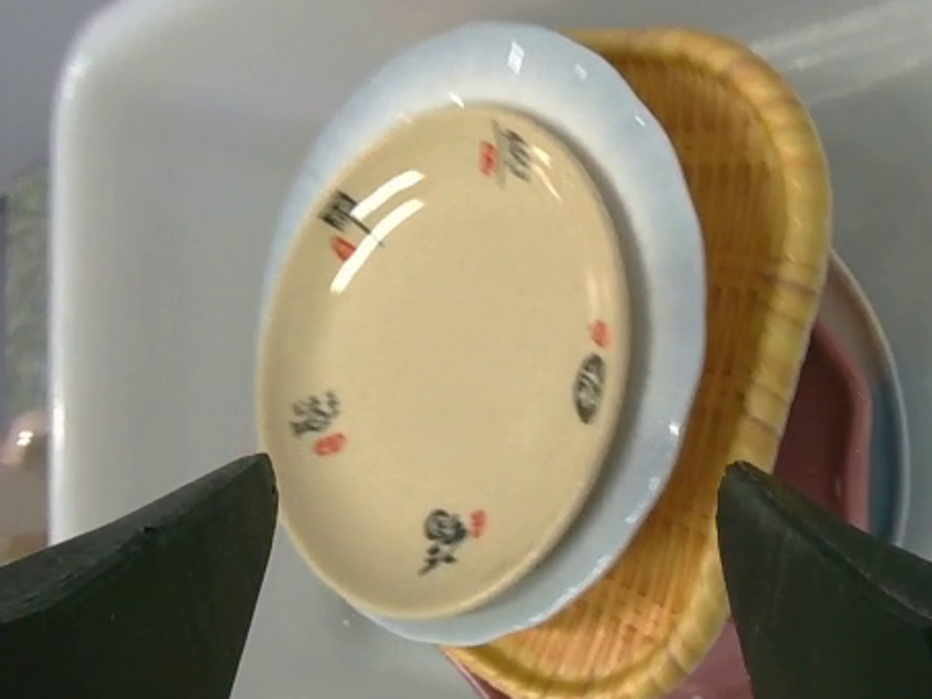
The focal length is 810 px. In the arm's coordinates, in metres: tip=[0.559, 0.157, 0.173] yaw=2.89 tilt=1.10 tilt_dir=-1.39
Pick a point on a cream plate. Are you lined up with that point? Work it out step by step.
Cream plate: pixel (442, 384)
Spot straight below the gripper: (644, 470)
Error right in the picture ≈ -0.077 m
Error up in the picture ≈ 0.024 m
Picture right, in the arm's axes = (cos(yaw), sin(yaw)) = (cos(2.89), sin(2.89)) = (-0.969, 0.249)
Picture up, in the arm's axes = (-sin(yaw), cos(yaw)) = (-0.249, -0.969)
Move = error right × picture right + error up × picture up = -0.077 × (-0.969, 0.249) + 0.024 × (-0.249, -0.969) = (0.069, -0.042) m
Goal = tip + move = (0.559, 0.157) + (0.069, -0.042) = (0.628, 0.115) m
Distance to move = √(0.069² + (-0.042)²) = 0.081 m
Lined up (within 0.02 m)? 0.081 ≥ 0.02, so no
